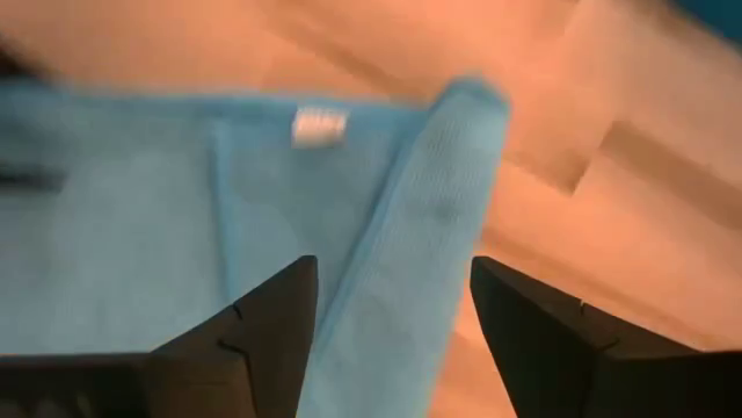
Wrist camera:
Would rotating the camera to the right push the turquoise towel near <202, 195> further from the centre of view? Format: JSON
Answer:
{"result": "yes"}
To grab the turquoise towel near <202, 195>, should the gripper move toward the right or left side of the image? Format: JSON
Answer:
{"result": "left"}
